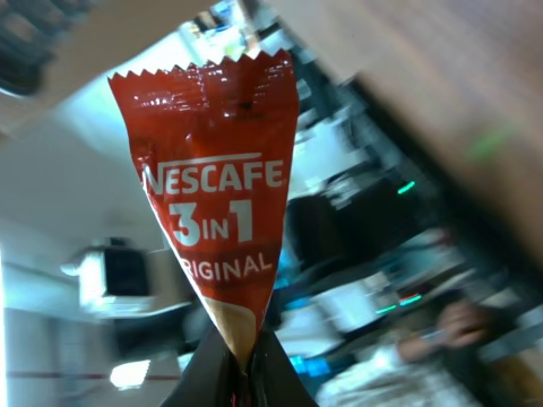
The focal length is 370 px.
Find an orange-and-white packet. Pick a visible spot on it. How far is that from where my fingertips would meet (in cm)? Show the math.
Where the fingertips would meet: pixel (241, 337), depth: about 9.5 cm
Orange-and-white packet: pixel (212, 113), depth: about 7.7 cm
Ahead = object depth - fingertip depth = 7.7 - 9.5 = -1.8 cm
Right of the fingertips: about -0.6 cm
Down from the fingertips: about -5.3 cm
Distance = sqrt(ahead^2 + right^2 + down^2) = sqrt((-1.8)^2 + (-0.6)^2 + (-5.3)^2) = 5.6 cm
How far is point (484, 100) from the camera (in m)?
0.215
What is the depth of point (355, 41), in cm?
34.7
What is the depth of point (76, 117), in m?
2.035
